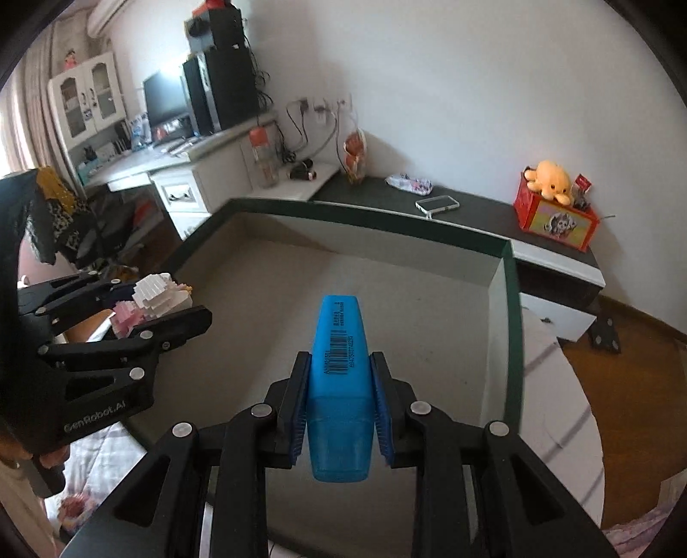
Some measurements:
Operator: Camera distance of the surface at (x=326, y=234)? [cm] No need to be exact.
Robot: 25
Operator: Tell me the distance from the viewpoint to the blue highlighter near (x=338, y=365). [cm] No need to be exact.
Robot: 11
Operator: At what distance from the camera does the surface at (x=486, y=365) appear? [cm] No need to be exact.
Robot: 16
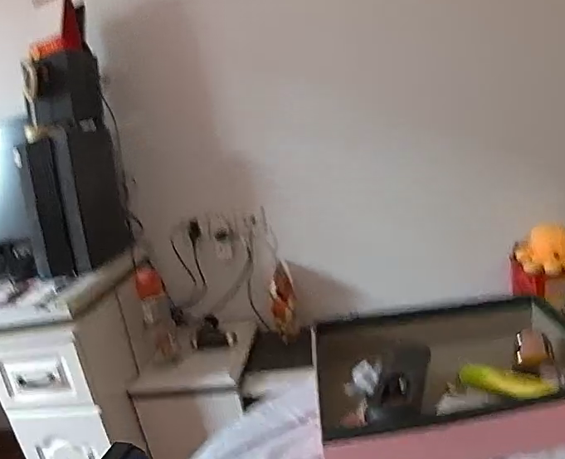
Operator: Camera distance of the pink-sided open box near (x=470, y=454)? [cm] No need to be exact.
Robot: 37
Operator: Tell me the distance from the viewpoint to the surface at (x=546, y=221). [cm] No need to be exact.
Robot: 143
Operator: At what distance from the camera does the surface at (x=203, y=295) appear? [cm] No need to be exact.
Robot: 155
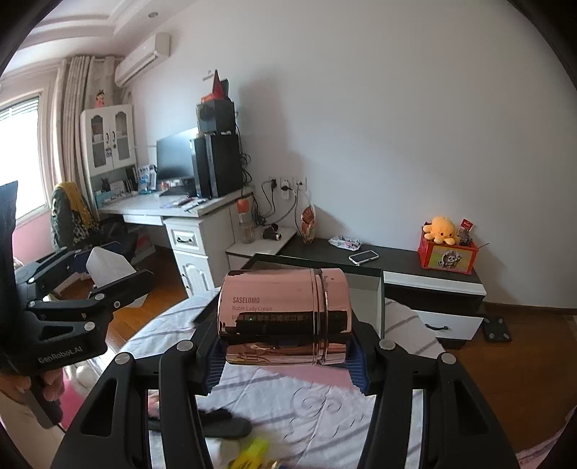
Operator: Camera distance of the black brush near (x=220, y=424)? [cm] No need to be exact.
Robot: 20
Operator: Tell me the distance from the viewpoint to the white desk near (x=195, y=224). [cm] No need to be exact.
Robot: 105
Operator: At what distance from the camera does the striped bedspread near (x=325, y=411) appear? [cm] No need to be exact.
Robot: 22
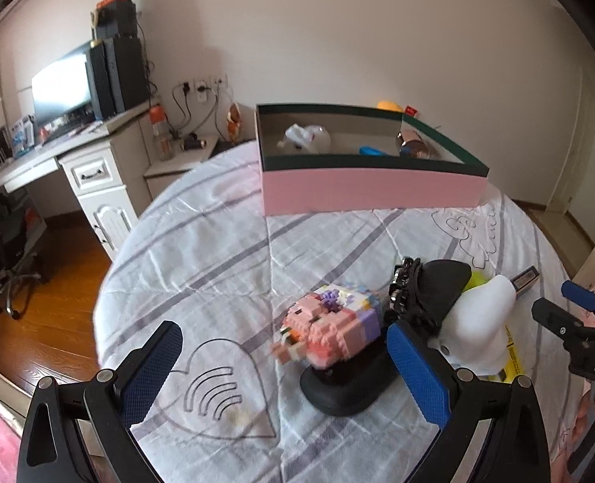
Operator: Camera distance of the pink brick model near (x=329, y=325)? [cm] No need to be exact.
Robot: 11
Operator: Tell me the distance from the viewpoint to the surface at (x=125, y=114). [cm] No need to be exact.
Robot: 71
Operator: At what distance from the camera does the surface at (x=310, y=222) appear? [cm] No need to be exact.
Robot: 22
